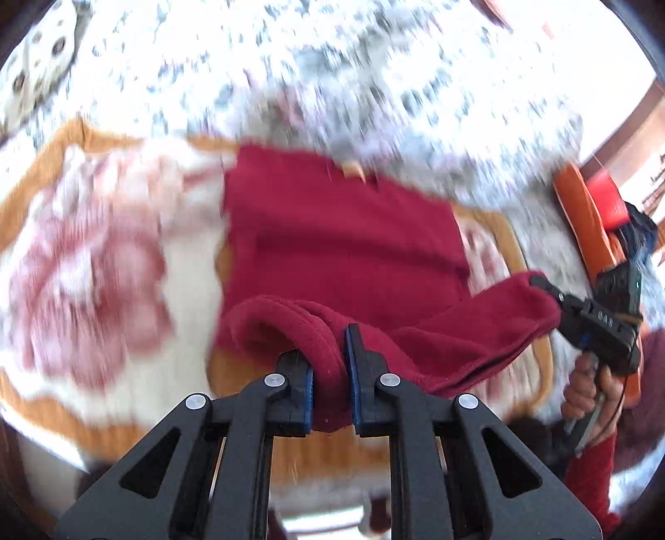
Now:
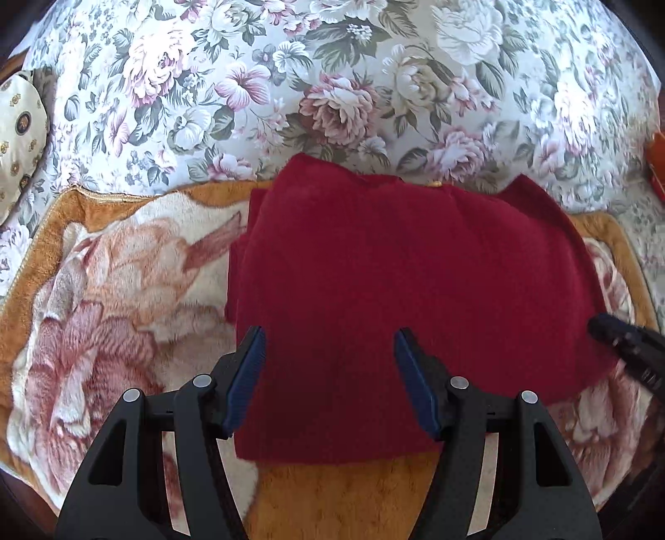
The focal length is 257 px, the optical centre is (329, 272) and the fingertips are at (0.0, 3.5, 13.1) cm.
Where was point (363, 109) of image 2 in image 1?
[318, 109]
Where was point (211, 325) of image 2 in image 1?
[206, 222]
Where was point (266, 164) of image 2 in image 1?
[244, 132]
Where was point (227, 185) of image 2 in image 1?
[213, 140]
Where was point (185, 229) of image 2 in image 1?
[183, 161]
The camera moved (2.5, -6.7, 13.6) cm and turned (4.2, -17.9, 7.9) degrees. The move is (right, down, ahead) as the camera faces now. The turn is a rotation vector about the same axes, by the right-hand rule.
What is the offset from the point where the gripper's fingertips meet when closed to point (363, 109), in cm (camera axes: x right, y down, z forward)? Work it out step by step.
Match in image 1: (318, 109)
Lens distortion: too large to triangulate
Estimated depth ≈ 22.9 cm
Right of the camera ≈ 3.6 cm
Down from the camera ≈ -17.1 cm
Offset = (right, down, depth) - fingertips = (3.6, -17.1, 22.9) - (0.0, 3.5, 13.1) = (3.6, -20.6, 9.8) cm
If I closed now, would that point be between the fingertips? no
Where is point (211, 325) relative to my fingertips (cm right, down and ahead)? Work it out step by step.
Match in image 1: (206, 222)
Lens distortion: too large to triangulate
Estimated depth ≈ 18.3 cm
Right of the camera ≈ -9.2 cm
Down from the camera ≈ 4.2 cm
Offset = (right, down, depth) - fingertips = (-9.2, 4.2, 18.3) - (0.0, 3.5, 13.1) = (-9.2, 0.7, 5.2) cm
If I closed now, would that point be between the fingertips? no
